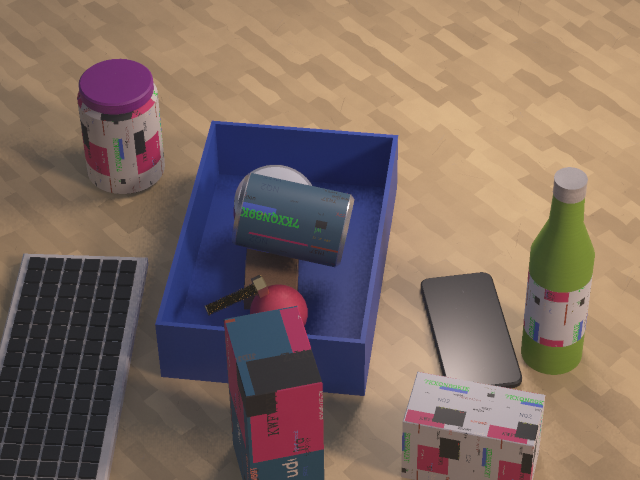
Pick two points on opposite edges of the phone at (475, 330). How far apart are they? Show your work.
Physical span ~ 7.6 cm
Opposite edges: (434, 342), (505, 323)
Apparent span = sqrt((505 - 434)**2 + (342 - 323)**2) = 73 px
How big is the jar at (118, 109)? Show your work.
Physical span ~ 14.5 cm
Opposite edges: (113, 59), (128, 193)
Apparent span = sqrt((128 - 113)**2 + (193 - 59)**2) = 135 px
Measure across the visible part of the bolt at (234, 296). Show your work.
Physical span ~ 6.3 cm
Opposite edges: (205, 308), (265, 284)
Apparent span = sqrt((265 - 205)**2 + (308 - 284)**2) = 65 px
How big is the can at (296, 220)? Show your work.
Physical span ~ 11.0 cm
Opposite edges: (237, 207), (347, 231)
Apparent span = sqrt((347 - 237)**2 + (231 - 207)**2) = 113 px
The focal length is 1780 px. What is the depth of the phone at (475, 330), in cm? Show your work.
Distance from the camera = focal length * physical span / apparent span = 1780 * 7.6 / 73 = 185.3 cm
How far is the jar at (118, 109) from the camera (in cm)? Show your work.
Distance from the camera = focal length * physical span / apparent span = 1780 * 14.5 / 135 = 191.2 cm
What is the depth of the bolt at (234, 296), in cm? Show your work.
Distance from the camera = focal length * physical span / apparent span = 1780 * 6.3 / 65 = 172.5 cm
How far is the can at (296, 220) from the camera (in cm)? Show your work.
Distance from the camera = focal length * physical span / apparent span = 1780 * 11.0 / 113 = 173.3 cm
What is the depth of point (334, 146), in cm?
189.8
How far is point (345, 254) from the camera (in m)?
1.857
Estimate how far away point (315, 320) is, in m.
1.790
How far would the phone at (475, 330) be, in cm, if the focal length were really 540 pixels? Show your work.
Distance from the camera = focal length * physical span / apparent span = 540 * 7.6 / 73 = 56.2 cm
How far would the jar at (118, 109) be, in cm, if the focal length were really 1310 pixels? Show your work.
Distance from the camera = focal length * physical span / apparent span = 1310 * 14.5 / 135 = 140.7 cm
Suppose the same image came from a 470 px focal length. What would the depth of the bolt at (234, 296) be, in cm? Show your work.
Distance from the camera = focal length * physical span / apparent span = 470 * 6.3 / 65 = 45.6 cm
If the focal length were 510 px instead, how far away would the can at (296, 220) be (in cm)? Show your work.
Distance from the camera = focal length * physical span / apparent span = 510 * 11.0 / 113 = 49.6 cm
